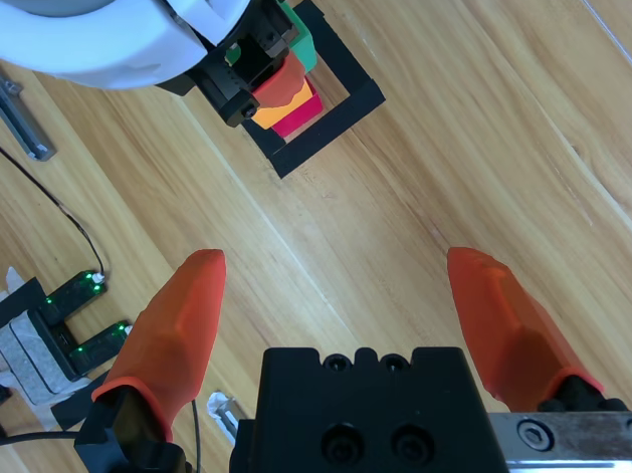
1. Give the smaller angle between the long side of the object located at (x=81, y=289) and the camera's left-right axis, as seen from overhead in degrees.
32
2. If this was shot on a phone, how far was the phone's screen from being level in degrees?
8
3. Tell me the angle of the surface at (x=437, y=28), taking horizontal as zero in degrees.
0
